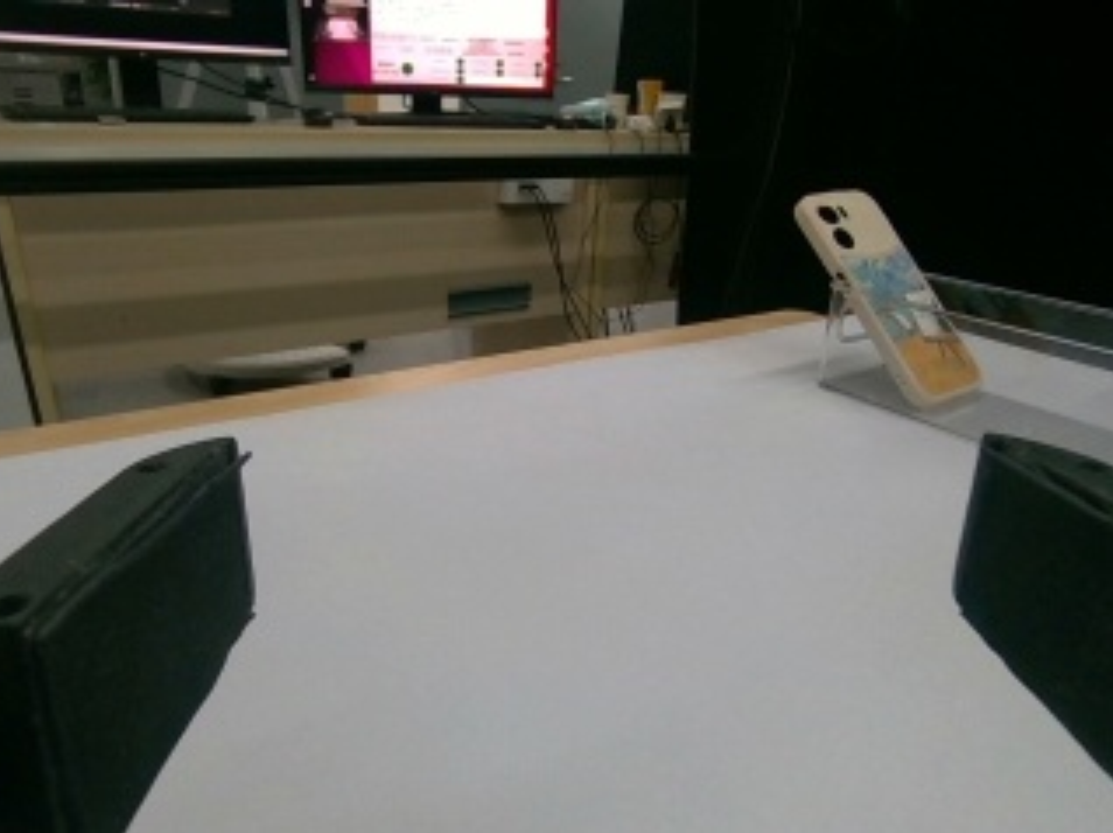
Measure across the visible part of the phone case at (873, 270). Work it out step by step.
Actual span ≈ 16.8 cm
Edge pixels: (827, 195), (953, 401)
Apparent span = √((953 - 827)² + (401 - 195)²) = 241 px
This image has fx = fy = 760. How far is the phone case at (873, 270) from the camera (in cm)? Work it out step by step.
Depth = focal length · actual span / apparent span = 760 · 16.8 / 241 = 53.0 cm
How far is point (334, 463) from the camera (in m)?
0.404
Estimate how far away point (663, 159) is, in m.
1.443
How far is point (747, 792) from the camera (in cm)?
21.5
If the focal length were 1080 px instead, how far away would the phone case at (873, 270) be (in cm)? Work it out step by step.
Depth = focal length · actual span / apparent span = 1080 · 16.8 / 241 = 75.3 cm
